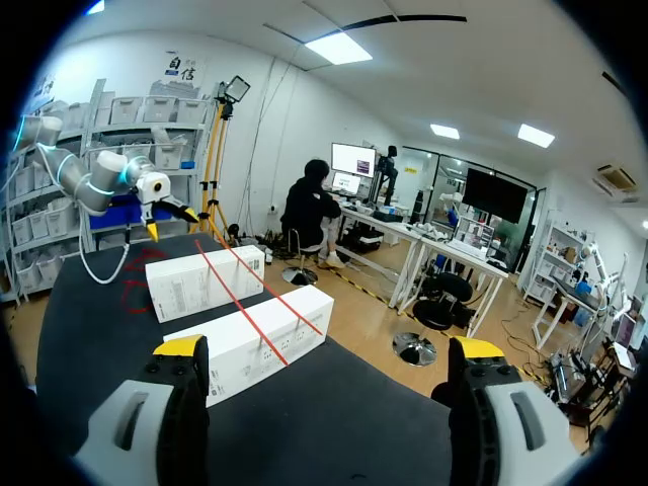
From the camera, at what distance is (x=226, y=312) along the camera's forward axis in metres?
0.419

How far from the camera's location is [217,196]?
7.397 feet

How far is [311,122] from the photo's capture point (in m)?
2.911

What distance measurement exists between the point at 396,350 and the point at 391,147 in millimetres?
2993

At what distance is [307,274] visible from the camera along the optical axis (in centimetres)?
223.3

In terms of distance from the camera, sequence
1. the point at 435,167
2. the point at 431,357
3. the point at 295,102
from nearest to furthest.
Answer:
the point at 431,357
the point at 295,102
the point at 435,167

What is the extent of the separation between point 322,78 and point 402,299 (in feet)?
11.202

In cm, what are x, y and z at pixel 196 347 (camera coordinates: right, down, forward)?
(-7.0, 5.3, 8.8)

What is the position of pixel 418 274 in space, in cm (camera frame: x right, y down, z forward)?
(106.2, 32.6, 237.6)

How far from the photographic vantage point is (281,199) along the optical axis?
3070mm

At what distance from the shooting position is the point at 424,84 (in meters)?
2.026

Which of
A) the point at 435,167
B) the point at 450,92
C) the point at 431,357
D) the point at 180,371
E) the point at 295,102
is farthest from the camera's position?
the point at 435,167

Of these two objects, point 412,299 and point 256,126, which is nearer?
point 412,299

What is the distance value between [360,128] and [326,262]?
3.047 meters

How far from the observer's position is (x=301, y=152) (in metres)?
3.004

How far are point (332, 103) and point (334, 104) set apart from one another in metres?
0.049

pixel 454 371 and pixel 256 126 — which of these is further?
pixel 256 126

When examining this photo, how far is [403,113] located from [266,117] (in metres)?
2.719

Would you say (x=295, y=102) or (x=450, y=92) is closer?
(x=450, y=92)

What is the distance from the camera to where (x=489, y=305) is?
49.56 inches

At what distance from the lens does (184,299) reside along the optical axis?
354 mm

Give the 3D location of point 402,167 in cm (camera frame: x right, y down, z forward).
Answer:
(202.2, -221.3, 538.4)

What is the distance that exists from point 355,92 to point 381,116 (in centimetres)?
126.9
